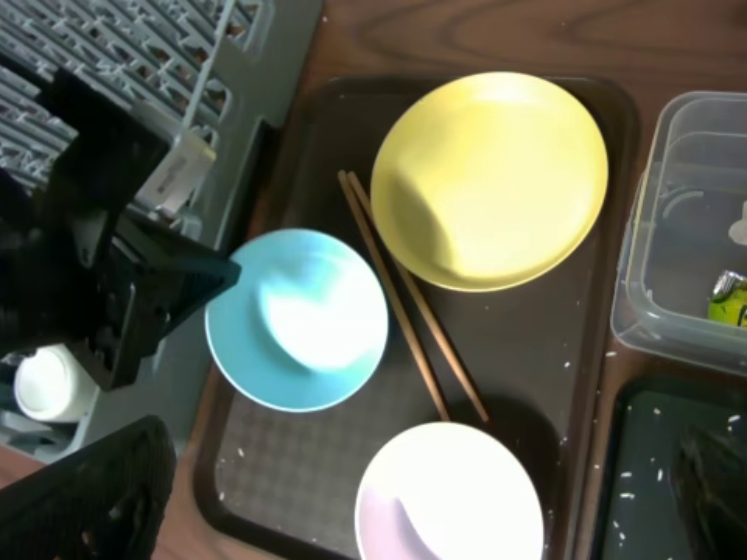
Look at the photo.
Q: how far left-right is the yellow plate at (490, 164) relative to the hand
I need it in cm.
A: 6 cm to the right
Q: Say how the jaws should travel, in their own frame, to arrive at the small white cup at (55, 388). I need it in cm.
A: 26 cm to the left / 15 cm down / 22 cm forward
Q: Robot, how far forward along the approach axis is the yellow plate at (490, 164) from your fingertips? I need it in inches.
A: about 14 in
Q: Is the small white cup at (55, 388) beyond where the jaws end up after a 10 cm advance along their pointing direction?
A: yes
